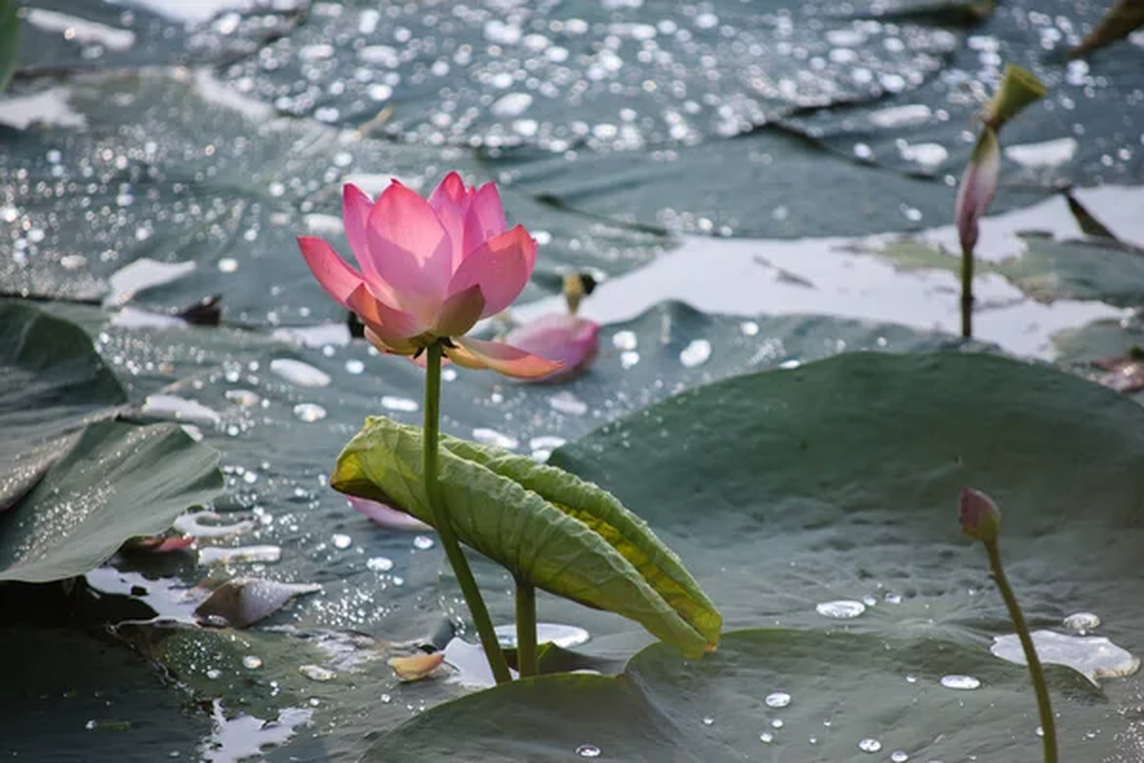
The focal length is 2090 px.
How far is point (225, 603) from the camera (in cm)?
167.2
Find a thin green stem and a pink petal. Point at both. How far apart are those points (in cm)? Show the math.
Thin green stem: pixel (447, 527), depth ≈ 144.1 cm
Pink petal: pixel (410, 250), depth ≈ 139.2 cm
Gap in the image plane ≈ 18.8 cm
Depth gap = 144.1 - 139.2 = 4.9 cm
Straight-line distance = sqrt(gap in the image plane^2 + depth gap^2) = sqrt(18.8^2 + 4.9^2) = 19.4 cm
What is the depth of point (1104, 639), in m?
1.59
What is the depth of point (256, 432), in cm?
196.1
